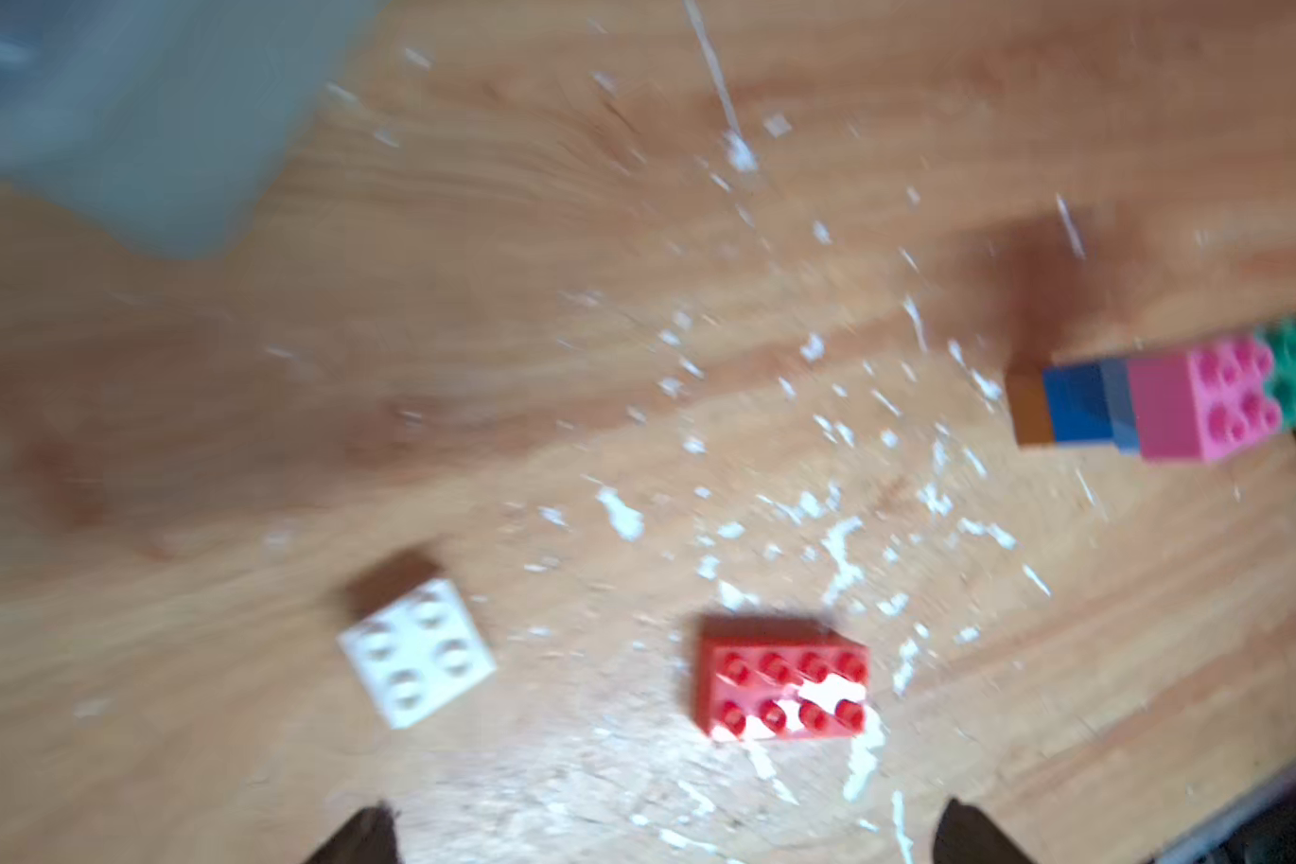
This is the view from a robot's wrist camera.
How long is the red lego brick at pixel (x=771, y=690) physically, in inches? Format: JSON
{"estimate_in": 2.7}
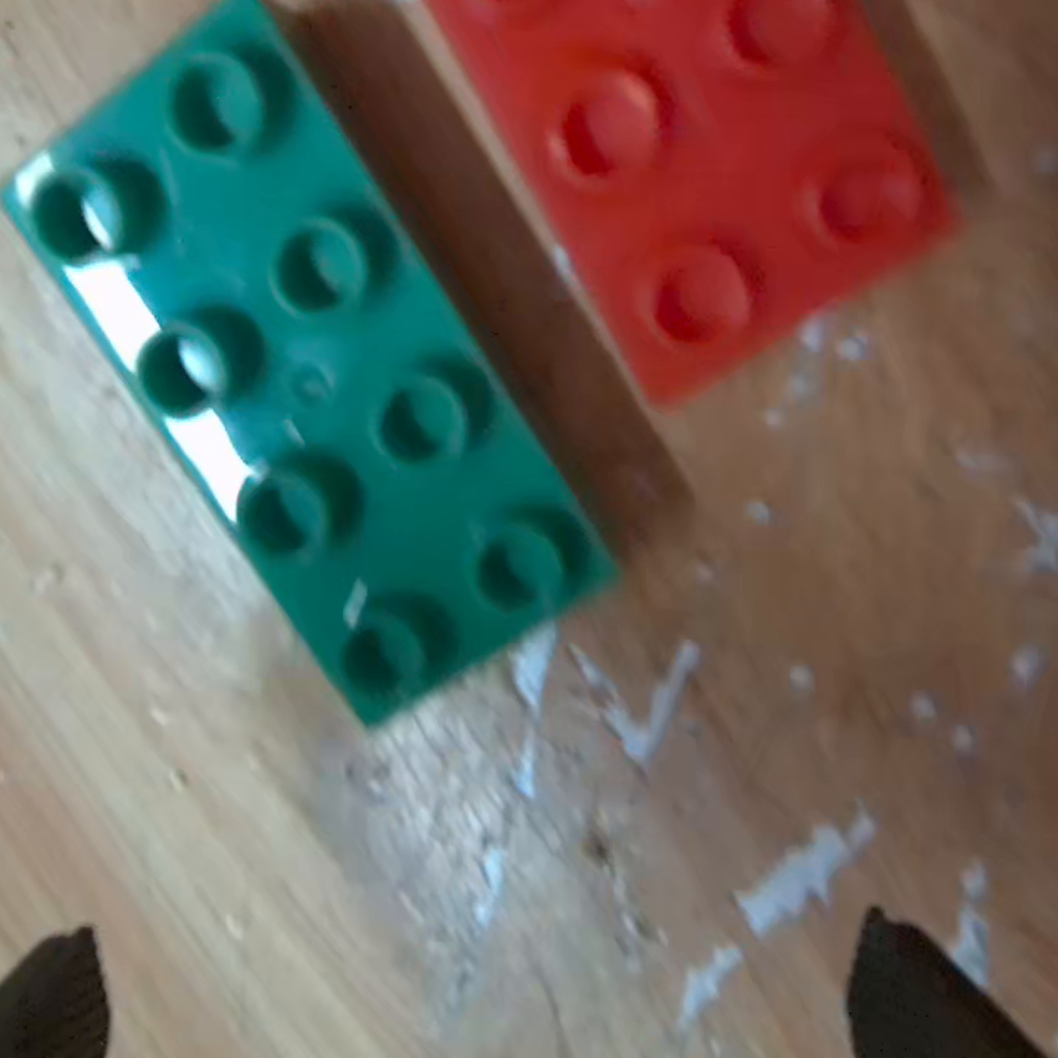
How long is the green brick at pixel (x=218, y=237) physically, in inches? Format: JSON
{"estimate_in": 2.5}
